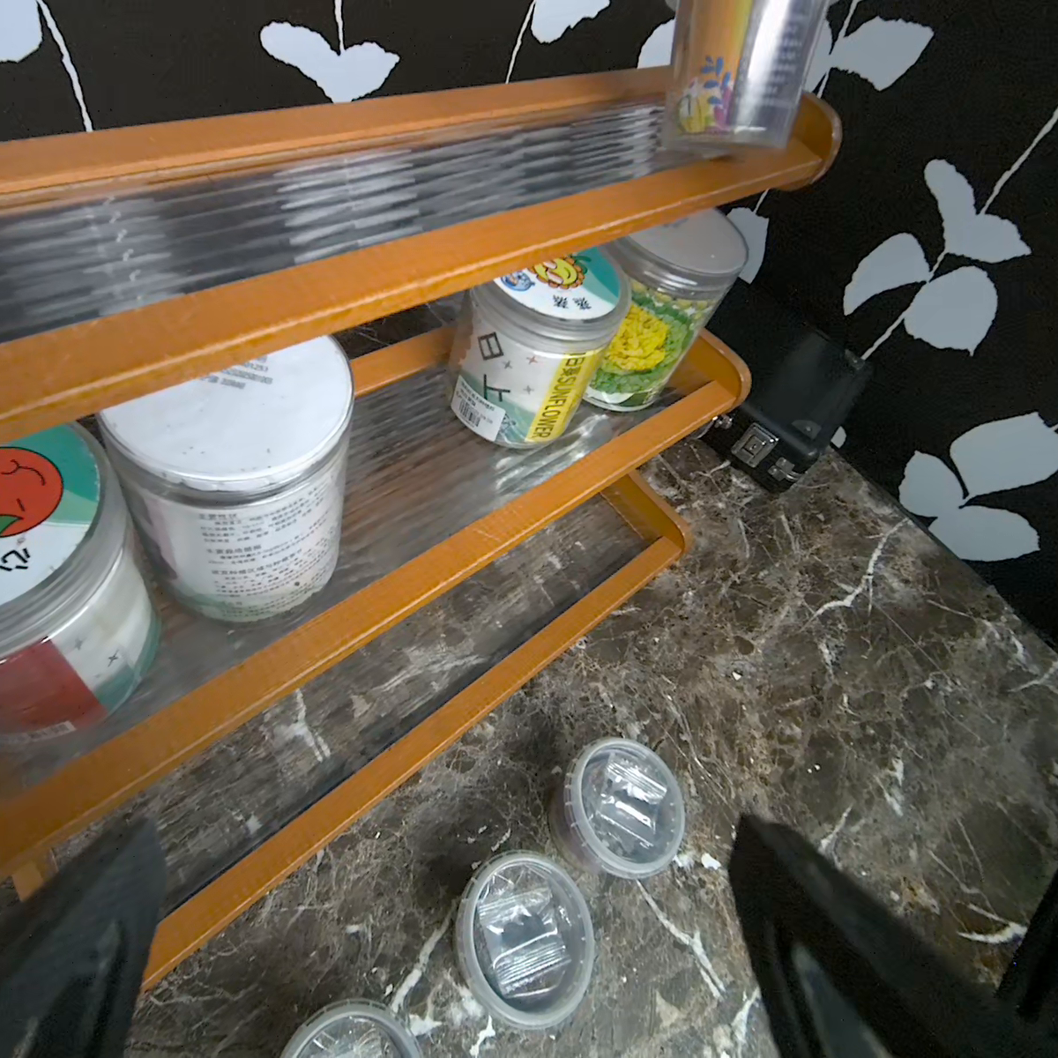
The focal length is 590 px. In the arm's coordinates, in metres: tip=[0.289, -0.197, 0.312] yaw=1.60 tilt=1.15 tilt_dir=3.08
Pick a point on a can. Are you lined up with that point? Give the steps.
Can: pixel (536, 328)
Where the gripper would land if lowered straight down: (344, 965)
Gap right in the image ≈ 0.055 m
Gap up in the image ≈ 0.221 m
Image right, in the arm's axes = (cos(yaw), sin(yaw)) = (cos(1.60), sin(1.60)) = (-0.029, 1.000)
Image up, in the arm's axes = (-sin(yaw), cos(yaw)) = (-1.000, -0.029)
Move = gap right × image right + gap up × image up = 0.055 × (-0.029, 1.000) + 0.221 × (-1.000, -0.029) = (-0.223, 0.049) m
Goal = tip + move = (0.289, -0.197) + (-0.223, 0.049) = (0.066, -0.148) m
Length of the move = √((-0.223)² + 0.049²) = 0.228 m
Lined up (within 0.02 m)? 0.228 ≥ 0.02, so no
